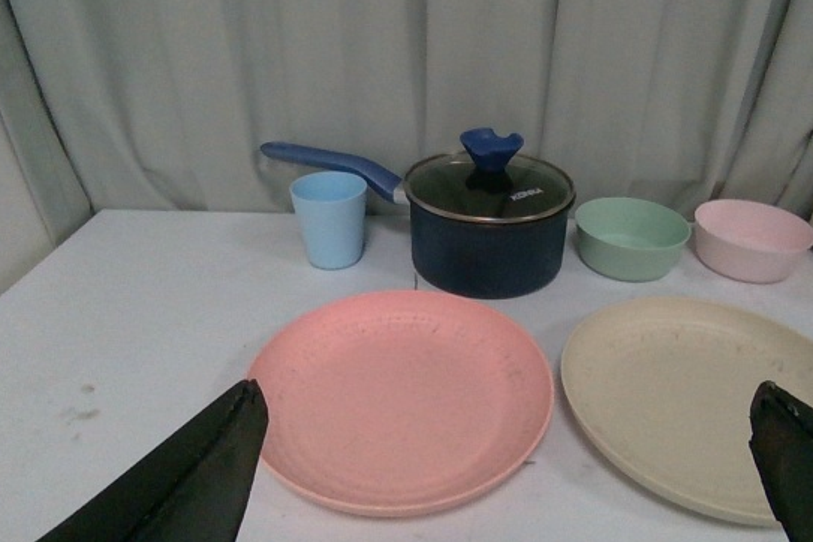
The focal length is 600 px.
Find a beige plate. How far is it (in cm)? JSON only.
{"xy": [662, 372], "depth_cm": 48.6}
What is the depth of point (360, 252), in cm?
64.1
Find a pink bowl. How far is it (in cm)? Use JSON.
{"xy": [732, 225], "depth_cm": 67.7}
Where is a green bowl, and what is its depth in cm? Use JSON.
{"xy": [626, 225], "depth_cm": 67.8}
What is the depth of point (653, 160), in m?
0.674
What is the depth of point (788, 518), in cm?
9.0
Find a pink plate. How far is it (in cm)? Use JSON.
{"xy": [409, 400], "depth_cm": 45.6}
